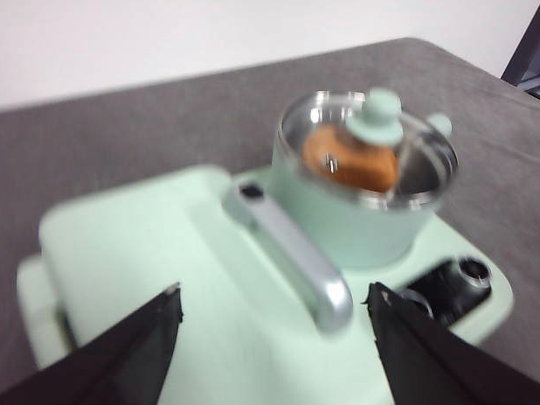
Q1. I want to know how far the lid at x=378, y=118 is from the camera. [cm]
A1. 31.7 cm

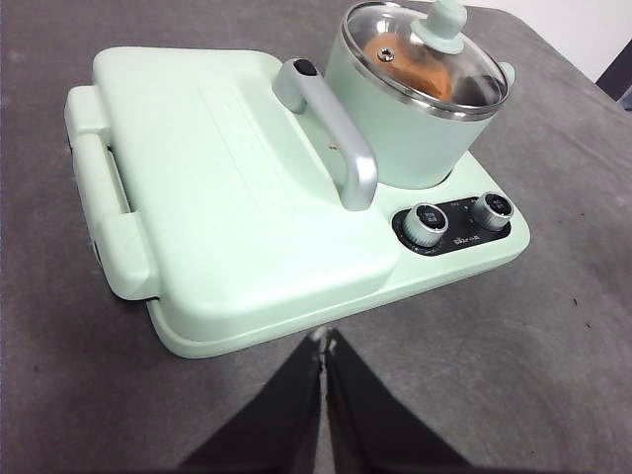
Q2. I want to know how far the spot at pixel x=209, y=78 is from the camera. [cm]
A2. 37.3 cm

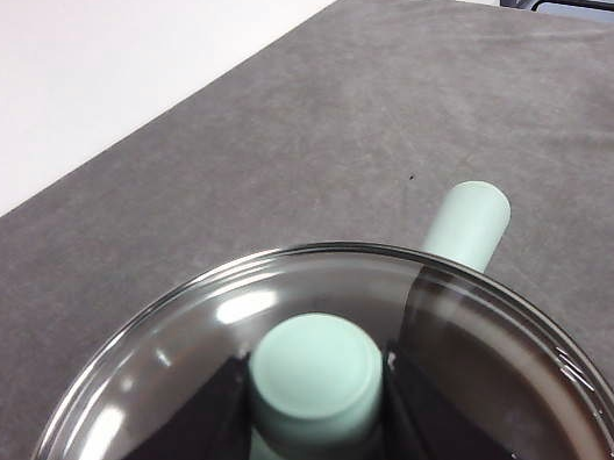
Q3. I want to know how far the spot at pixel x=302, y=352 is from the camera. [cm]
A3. 11.3 cm

